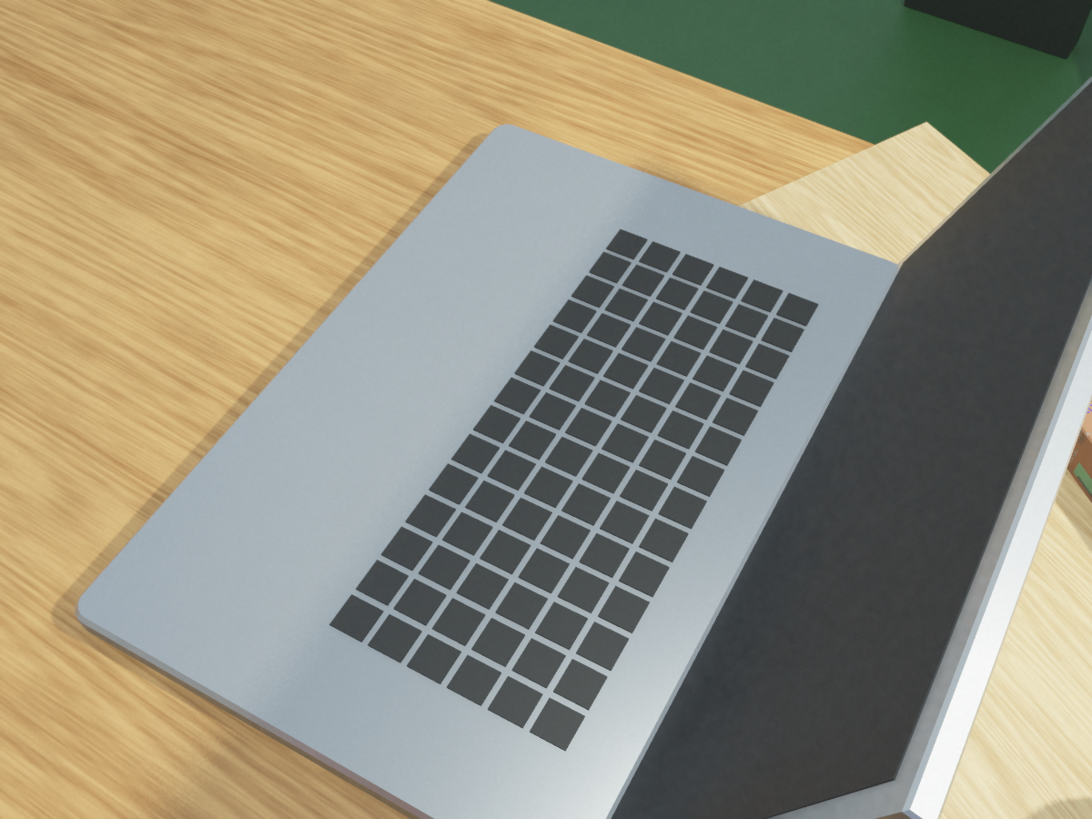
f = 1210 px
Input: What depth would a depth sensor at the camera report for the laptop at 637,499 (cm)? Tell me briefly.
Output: Somewhere near 53.2 centimetres.
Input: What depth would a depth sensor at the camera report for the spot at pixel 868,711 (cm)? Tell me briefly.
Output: Somewhere near 29.0 centimetres.
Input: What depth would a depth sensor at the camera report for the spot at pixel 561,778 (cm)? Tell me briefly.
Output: Somewhere near 45.8 centimetres.
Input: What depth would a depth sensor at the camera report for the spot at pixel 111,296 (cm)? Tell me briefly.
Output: Somewhere near 63.1 centimetres.
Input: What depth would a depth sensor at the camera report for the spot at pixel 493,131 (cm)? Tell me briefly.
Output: Somewhere near 68.4 centimetres.
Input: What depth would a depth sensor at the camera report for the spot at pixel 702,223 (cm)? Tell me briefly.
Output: Somewhere near 63.8 centimetres.
